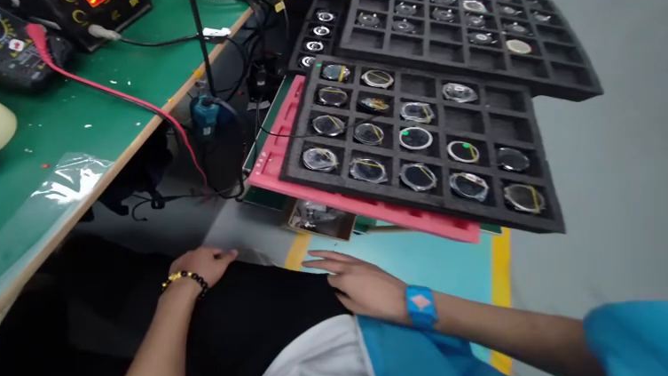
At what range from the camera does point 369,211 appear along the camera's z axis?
508 millimetres

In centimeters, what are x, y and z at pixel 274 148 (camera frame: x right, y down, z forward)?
(-10.0, -8.7, 47.8)

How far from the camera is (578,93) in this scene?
2.023 ft

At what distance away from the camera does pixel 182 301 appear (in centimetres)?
37.5

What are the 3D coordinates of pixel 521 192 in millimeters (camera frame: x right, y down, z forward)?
(247, -3, 525)

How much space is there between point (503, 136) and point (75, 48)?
2.055 ft

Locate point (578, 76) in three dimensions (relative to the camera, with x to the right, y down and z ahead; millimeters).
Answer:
(423, -280, 641)

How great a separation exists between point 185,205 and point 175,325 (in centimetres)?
57.6

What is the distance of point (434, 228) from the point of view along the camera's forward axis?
1.767 feet

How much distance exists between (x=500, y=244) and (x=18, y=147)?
142.3 centimetres

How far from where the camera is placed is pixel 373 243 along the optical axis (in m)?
1.091

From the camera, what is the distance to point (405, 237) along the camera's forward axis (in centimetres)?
111.4

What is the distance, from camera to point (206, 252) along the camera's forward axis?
18.75 inches

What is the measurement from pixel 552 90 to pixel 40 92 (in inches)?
30.58

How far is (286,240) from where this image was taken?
977 millimetres

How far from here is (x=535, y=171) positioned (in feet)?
1.754

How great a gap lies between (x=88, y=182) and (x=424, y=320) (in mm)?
419

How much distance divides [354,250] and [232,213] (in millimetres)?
434
